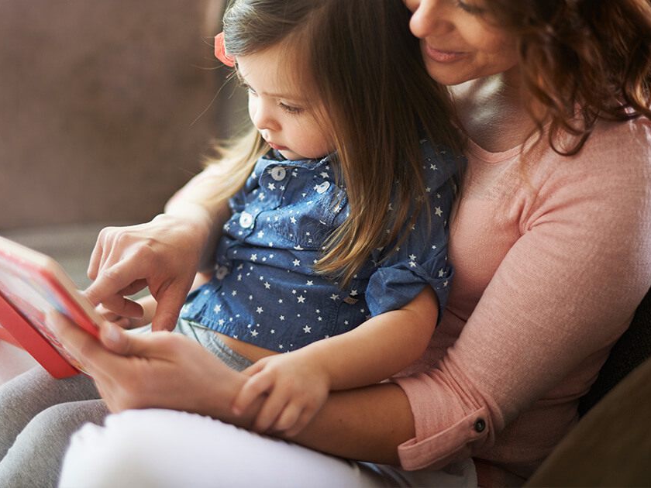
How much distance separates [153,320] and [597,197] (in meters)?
0.48

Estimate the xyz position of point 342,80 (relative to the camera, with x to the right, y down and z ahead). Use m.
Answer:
(0.02, -0.18, 0.74)

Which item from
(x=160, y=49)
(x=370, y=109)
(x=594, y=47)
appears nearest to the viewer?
(x=594, y=47)

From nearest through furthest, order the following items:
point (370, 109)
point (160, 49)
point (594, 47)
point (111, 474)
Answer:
1. point (111, 474)
2. point (594, 47)
3. point (370, 109)
4. point (160, 49)

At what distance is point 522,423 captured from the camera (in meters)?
0.76

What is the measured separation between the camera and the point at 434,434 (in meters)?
0.67

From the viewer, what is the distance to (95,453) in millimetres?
526

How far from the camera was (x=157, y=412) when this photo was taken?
56cm

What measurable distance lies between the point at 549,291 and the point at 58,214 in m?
1.11

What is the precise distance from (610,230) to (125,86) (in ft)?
3.46

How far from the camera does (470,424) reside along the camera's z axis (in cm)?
67

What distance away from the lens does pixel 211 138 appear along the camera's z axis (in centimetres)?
145

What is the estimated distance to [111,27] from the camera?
135 cm

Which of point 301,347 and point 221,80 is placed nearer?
point 301,347

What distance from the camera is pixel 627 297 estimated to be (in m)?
0.64

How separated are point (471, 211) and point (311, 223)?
192 mm

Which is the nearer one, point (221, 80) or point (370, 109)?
point (370, 109)

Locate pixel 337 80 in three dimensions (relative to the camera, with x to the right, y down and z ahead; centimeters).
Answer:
(1, -18, 74)

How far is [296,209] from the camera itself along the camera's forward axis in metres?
0.83

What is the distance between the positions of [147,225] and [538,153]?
46cm

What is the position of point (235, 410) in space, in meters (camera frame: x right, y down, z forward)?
(-0.08, 0.15, 0.59)

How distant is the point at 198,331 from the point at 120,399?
1.04 ft
